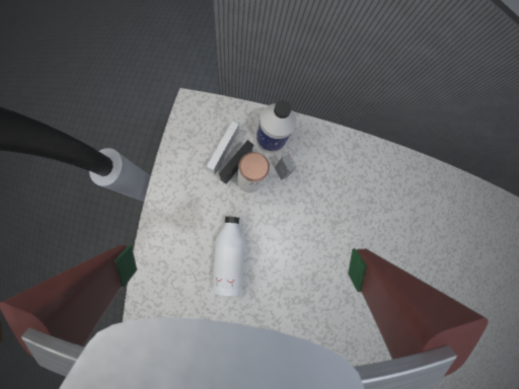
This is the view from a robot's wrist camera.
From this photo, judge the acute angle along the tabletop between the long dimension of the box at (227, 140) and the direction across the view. 64°.
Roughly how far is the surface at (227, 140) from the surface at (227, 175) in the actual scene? 0.080m.
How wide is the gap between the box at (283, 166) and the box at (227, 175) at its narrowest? 0.060m.
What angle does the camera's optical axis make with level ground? 80°.
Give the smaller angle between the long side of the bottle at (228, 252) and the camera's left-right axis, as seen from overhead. 86°.
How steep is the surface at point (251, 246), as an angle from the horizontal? 0°.
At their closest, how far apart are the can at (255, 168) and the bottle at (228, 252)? 0.058m.
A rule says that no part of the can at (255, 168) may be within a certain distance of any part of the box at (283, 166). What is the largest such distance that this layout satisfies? 0.037m.
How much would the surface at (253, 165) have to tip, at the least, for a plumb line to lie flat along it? 90°.
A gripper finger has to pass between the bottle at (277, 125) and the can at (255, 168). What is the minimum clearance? 0.050m.
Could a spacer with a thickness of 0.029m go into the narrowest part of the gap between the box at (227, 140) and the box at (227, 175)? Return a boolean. False
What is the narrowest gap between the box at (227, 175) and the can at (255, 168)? 0.009m.
